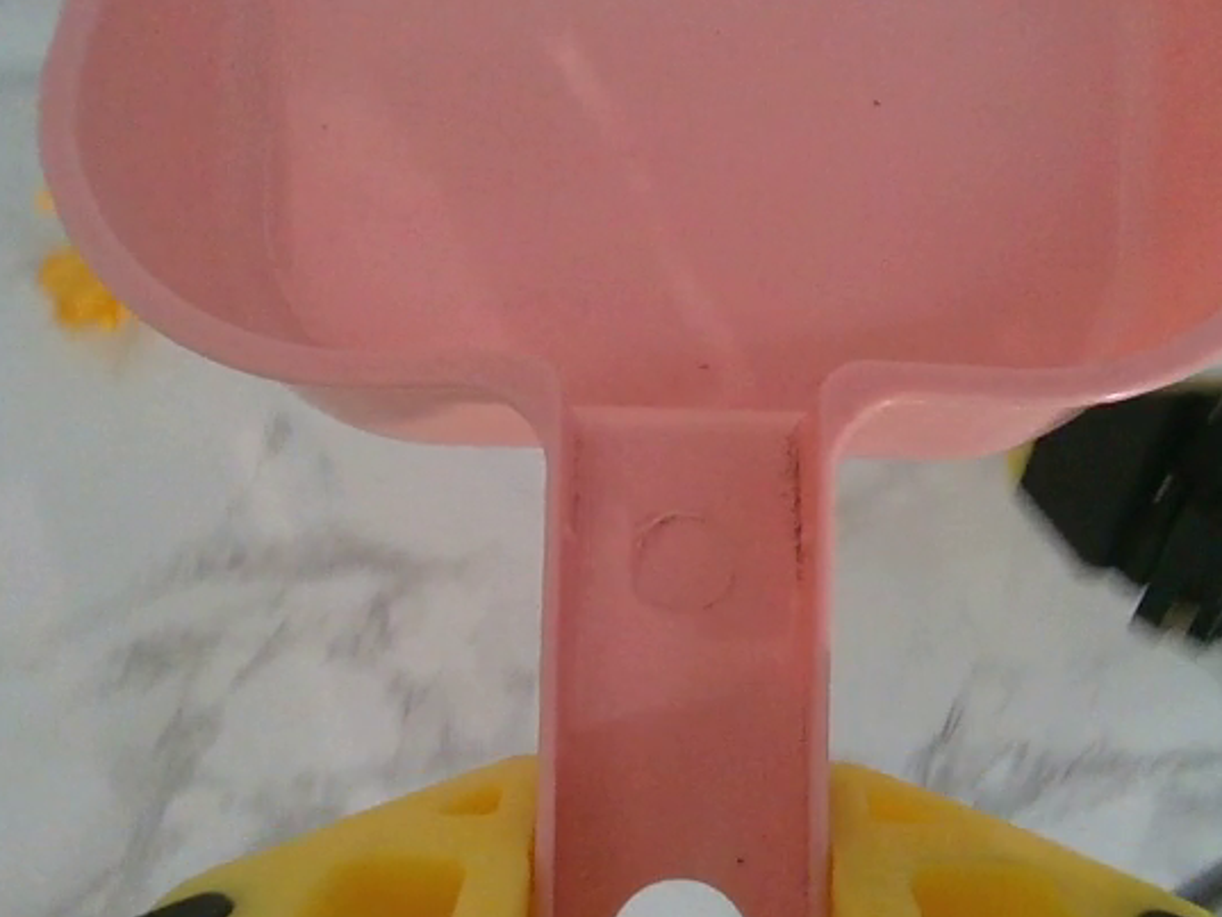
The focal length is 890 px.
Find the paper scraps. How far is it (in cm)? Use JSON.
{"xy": [67, 287], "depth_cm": 28.5}
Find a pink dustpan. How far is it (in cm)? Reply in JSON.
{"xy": [681, 196], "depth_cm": 12.1}
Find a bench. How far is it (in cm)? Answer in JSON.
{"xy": [249, 606], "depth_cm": 28.5}
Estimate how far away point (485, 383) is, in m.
0.075
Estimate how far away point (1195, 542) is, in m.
0.221
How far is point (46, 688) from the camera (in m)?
0.264
